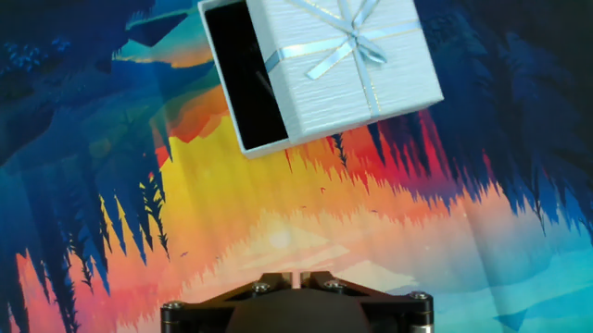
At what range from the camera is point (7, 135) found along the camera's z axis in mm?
443

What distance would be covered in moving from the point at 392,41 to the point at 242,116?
0.158m

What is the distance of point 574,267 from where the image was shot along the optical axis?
45.7 centimetres

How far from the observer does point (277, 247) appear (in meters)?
0.447

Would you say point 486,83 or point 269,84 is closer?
point 269,84

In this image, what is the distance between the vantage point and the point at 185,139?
450mm

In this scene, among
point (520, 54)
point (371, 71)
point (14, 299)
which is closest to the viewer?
point (371, 71)

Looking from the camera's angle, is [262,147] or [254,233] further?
[254,233]

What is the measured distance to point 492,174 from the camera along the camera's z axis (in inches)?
18.13

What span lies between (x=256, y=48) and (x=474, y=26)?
24.8 cm

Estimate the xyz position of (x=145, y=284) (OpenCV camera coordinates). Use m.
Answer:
(-0.161, 0.117, 0.440)

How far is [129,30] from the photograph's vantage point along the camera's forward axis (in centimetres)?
45.4

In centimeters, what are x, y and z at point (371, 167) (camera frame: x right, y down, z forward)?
(7.8, -0.5, 45.7)

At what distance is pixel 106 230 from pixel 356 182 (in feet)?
0.886

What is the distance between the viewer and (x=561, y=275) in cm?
45.6

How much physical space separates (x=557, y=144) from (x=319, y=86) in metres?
0.290

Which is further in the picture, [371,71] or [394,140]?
[394,140]

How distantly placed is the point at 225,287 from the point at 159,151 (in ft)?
0.528

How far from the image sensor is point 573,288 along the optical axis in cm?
45.5

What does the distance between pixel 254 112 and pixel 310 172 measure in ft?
0.318

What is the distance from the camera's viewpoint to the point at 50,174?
44.2 centimetres

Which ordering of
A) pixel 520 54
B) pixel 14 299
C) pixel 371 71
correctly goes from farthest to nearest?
pixel 520 54 > pixel 14 299 > pixel 371 71

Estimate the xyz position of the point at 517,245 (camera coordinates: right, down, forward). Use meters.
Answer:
(0.236, 0.079, 0.457)
